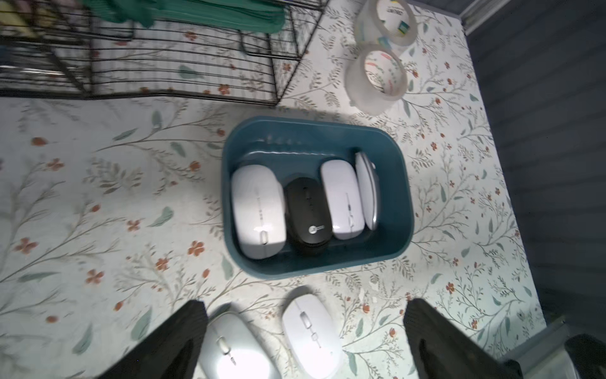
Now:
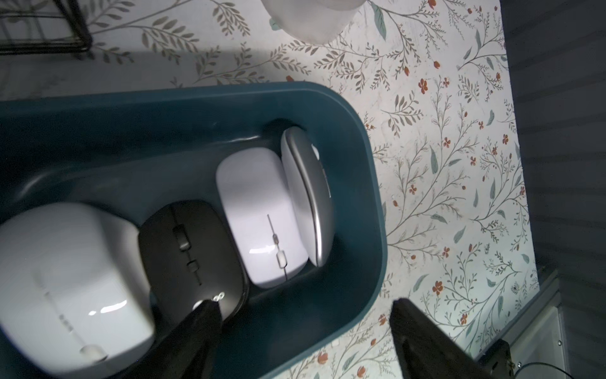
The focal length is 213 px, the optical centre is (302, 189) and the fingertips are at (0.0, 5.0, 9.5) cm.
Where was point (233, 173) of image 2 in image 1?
[329, 169]
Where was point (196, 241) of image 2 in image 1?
[312, 196]
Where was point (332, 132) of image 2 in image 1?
[384, 157]
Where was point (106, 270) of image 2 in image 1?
[278, 198]
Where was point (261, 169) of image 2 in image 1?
[343, 171]
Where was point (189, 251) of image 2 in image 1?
[310, 199]
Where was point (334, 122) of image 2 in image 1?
[385, 151]
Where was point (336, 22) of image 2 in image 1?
[385, 105]
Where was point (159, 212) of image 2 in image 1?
[294, 180]
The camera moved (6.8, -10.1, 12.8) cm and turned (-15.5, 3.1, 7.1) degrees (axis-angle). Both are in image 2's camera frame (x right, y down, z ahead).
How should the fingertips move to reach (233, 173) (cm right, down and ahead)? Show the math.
Same point in image 1: (329, 169)
Lens distortion: small
Without the rotation = (329, 169) rotated by (15.5, -3.1, -7.1) degrees = (312, 105)
Disparity in x = 312 − 233 = 79 px
Pixels from centre = 312 − 302 = 10 px
Depth = (focal length × move right − pixels from centre × move ahead) / disparity = (213 × 6.8 − 10 × 12.8) / 79 = (1448.4 − 128) / 79 = 1320.4 / 79 = 16.7 cm
Right of the camera = (x − centre x) × depth / focal length = (233 − 302) × 16.7 / 213 = -5.4 cm
Down from the camera = (y − centre y) × depth / focal length = (173 − 189) × 16.7 / 213 = -1.3 cm
Offset = (right, down, depth) − fingertips = (-5.4, -1.3, 16.7) − (0.0, 5.0, 9.5) = (-5.4, -6.3, 7.2) cm
Would the fingertips close on that exact spot? no
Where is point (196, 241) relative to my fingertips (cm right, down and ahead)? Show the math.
Same point in image 1: (312, 196)
Lens distortion: small
Without the rotation = (312, 196) rotated by (15.5, -3.1, -7.1) degrees = (298, 137)
Disparity in y = 137 − 241 = -104 px
Pixels from centre = 137 − 189 = -52 px
Depth = (focal length × move down − pixels from centre × move ahead) / disparity = (213 × (-10.1) − (-52) × 12.8) / (-104) = (-2151.3 − (-665.6)) / (-104) = -1485.7 / (-104) = 14.3 cm
Right of the camera ≈ -7.2 cm
Down from the camera ≈ 3.2 cm
Offset = (right, down, depth) − fingertips = (-7.2, 3.2, 14.3) − (0.0, 5.0, 9.5) = (-7.2, -1.8, 4.8) cm
Would the fingertips close on that exact spot? no
